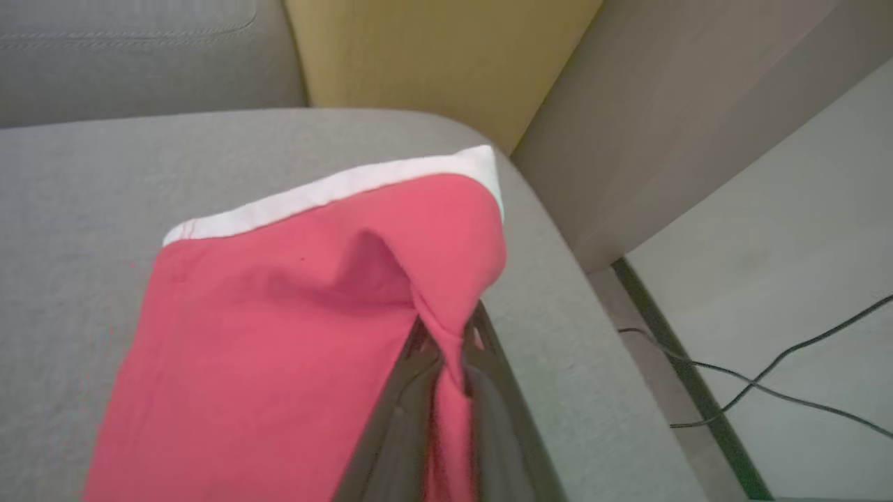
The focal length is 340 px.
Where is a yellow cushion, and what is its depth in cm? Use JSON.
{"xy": [432, 63], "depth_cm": 34.5}
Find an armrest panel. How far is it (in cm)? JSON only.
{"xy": [662, 118], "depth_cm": 37.1}
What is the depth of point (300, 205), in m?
0.20
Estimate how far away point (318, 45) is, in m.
0.35
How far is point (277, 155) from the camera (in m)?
0.23
